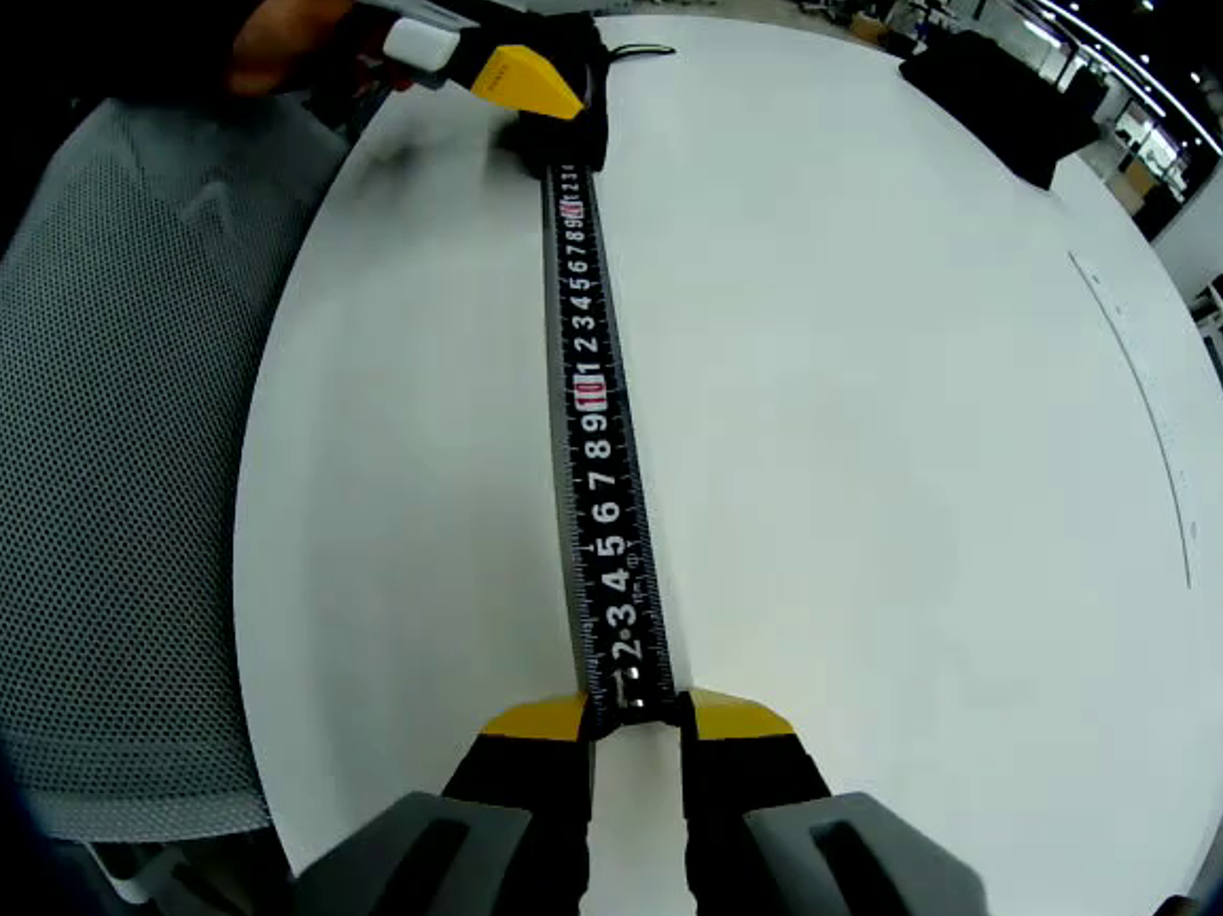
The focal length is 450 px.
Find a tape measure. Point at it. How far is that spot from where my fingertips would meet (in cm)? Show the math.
Where the fingertips would meet: at (637, 686), depth ≈ 12.5 cm
Tape measure: at (603, 514), depth ≈ 12.8 cm
Ahead = object depth - fingertip depth = 12.8 - 12.5 = 0.3 cm
Right of the fingertips ≈ -1.0 cm
Down from the fingertips ≈ -5.2 cm
Straight-line distance = √(ahead² + right² + down²) = √(0.3² + (-1.0)² + (-5.2)²) = 5.3 cm
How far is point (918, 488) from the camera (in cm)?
14.6
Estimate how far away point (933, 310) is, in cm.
17.3
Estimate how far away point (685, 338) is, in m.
0.164
